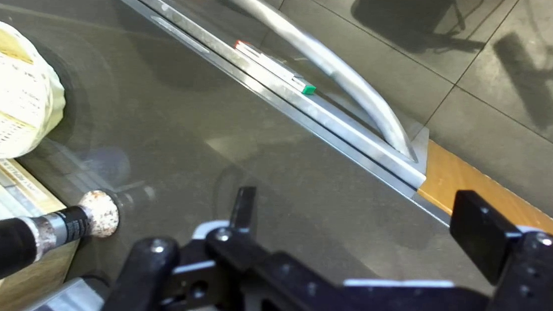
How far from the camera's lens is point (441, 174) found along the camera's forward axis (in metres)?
0.636

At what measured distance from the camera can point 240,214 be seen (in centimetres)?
13.0

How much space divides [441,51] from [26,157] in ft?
3.424

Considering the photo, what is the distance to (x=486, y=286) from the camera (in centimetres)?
29.9

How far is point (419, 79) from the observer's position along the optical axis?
1101 millimetres

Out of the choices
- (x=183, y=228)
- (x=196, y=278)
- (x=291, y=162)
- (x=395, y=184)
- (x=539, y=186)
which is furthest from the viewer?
(x=539, y=186)

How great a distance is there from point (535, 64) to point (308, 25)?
66.7 centimetres

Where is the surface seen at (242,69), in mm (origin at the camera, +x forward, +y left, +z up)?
(409, 38, 95)

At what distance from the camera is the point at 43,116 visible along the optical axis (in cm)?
41.1

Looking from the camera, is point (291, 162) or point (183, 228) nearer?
point (291, 162)

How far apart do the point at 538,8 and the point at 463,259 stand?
98.3 centimetres

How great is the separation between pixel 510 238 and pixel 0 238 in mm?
407

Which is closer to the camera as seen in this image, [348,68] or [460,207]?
[460,207]

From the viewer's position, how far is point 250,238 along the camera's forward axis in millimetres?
117

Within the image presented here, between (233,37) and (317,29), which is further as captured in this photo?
(317,29)

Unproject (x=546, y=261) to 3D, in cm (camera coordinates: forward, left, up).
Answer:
(9.5, -7.2, -2.8)

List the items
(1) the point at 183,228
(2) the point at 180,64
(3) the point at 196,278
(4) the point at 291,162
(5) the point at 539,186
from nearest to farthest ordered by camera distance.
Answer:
(3) the point at 196,278 < (4) the point at 291,162 < (2) the point at 180,64 < (1) the point at 183,228 < (5) the point at 539,186

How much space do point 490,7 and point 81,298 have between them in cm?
116.1

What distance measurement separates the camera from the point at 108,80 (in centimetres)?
43.4

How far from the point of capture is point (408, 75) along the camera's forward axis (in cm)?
111.0

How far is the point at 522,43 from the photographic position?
0.992 m

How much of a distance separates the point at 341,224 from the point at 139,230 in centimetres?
25.4

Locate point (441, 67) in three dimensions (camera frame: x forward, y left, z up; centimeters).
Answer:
(107.4, -48.9, 26.0)
